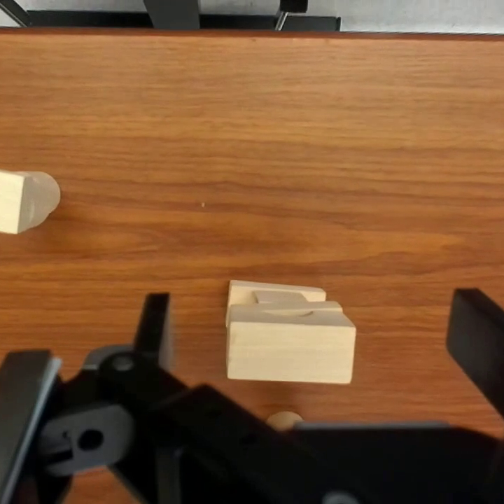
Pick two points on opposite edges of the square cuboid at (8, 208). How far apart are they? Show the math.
True size ≈ 3.2 cm
Opposite edges: (6, 233), (12, 171)
Apparent size = sqrt((12 - 6)^2 + (233 - 171)^2) = 62 px
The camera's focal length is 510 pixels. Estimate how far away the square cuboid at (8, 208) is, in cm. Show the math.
Distance from the camera = focal length * true size / apparent size = 510 * 3.2 / 62 = 26.3 cm
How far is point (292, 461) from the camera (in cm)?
7.5
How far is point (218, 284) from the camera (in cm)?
34.5
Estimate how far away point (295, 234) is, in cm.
34.1
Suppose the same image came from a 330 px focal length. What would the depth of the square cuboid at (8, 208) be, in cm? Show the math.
Distance from the camera = focal length * true size / apparent size = 330 * 3.2 / 62 = 17.0 cm
